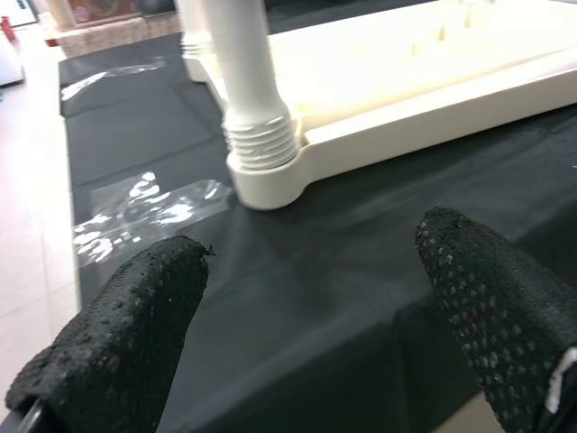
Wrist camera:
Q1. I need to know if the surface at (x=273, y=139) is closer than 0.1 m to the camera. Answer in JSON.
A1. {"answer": false}

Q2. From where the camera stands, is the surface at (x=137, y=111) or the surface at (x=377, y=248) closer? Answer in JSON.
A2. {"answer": "surface at (x=377, y=248)"}

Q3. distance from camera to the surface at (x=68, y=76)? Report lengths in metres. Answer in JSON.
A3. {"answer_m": 0.526}

